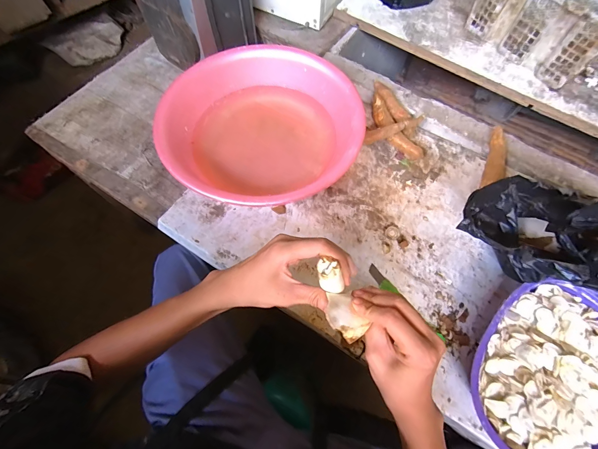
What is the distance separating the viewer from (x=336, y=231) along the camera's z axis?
0.602 meters

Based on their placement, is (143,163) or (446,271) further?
(143,163)

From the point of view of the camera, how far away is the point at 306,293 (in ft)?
0.975

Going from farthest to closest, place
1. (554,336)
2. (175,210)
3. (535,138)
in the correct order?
1. (535,138)
2. (175,210)
3. (554,336)

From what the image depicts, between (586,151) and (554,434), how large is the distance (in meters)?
1.553

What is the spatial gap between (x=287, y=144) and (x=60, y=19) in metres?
1.818

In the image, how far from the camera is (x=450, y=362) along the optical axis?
502 millimetres

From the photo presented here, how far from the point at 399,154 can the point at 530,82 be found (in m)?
0.406

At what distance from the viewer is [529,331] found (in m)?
0.471

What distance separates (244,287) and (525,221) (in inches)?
21.82

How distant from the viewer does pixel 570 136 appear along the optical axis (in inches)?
55.02

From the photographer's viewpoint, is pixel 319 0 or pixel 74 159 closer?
pixel 74 159

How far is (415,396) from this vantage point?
10.65 inches

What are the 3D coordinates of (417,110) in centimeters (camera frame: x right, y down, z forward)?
(30.8, -29.5, 74.2)

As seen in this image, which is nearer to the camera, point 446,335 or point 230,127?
point 446,335

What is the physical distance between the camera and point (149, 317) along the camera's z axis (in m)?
0.327

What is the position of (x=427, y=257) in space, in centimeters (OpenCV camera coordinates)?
(26.3, 6.8, 58.7)

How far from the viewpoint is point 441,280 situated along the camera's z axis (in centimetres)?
56.7

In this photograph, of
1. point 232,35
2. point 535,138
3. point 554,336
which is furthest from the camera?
point 535,138

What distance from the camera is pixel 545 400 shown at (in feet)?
1.369

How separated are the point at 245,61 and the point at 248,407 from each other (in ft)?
2.331

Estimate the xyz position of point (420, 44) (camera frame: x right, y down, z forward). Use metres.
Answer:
(0.331, -0.488, 0.777)

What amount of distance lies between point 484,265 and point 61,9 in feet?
7.473
